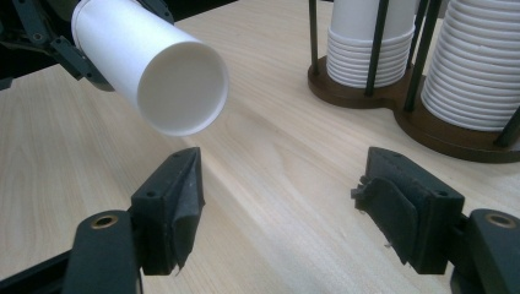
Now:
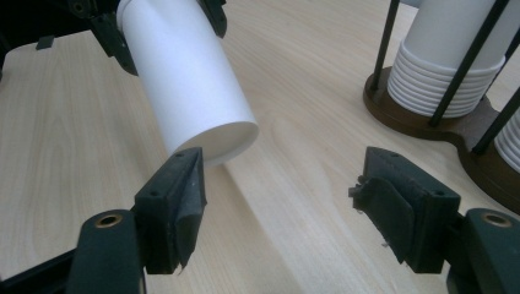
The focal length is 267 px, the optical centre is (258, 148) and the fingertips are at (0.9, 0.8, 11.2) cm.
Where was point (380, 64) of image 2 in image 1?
[315, 51]
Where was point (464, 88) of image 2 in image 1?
[385, 57]
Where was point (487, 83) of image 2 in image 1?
[406, 49]
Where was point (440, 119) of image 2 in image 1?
[373, 88]
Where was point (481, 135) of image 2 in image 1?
[406, 93]
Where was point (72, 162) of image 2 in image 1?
[35, 183]
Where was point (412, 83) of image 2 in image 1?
[344, 61]
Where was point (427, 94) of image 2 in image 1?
[357, 68]
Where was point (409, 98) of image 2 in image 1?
[344, 75]
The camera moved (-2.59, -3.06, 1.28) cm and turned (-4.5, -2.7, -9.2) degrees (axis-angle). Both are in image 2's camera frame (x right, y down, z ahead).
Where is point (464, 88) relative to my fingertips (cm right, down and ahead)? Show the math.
In image 1: (385, 57)
Lens distortion: small
Corrected for the turn = (385, 57) rotated by (4.5, 2.7, 9.2) degrees = (420, 54)
Shift in x = 420 − 464 = -44 px
Pixels from centre = 420 − 258 = 162 px
Depth = (focal length × move right − pixels from centre × move ahead) / shift = (267 × (-2.59) − 162 × 1.28) / (-44) = (-691.53 − 207.36) / (-44) = -898.89 / (-44) = 20.4 cm
Right of the camera ≈ 15.9 cm
Down from the camera ≈ -4.6 cm
Offset = (right, down, depth) − fingertips = (15.9, -4.6, 20.4) − (0.9, 0.8, 11.2) = (15.0, -5.4, 9.2) cm
Between the fingers? no
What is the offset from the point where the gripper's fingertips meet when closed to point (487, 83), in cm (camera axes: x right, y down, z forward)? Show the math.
In image 1: (406, 49)
Lens distortion: small
Corrected for the turn = (406, 49) rotated by (4.5, 2.7, 9.2) degrees = (444, 49)
Shift in x = 444 − 487 = -43 px
Pixels from centre = 444 − 258 = 186 px
Depth = (focal length × move right − pixels from centre × move ahead) / shift = (267 × (-2.59) − 186 × 1.28) / (-43) = (-691.53 − 238.08) / (-43) = -929.61 / (-43) = 21.6 cm
Right of the camera ≈ 18.7 cm
Down from the camera ≈ -5.3 cm
Offset = (right, down, depth) − fingertips = (18.7, -5.3, 21.6) − (0.9, 0.8, 11.2) = (17.8, -6.1, 10.4) cm
Between the fingers? no
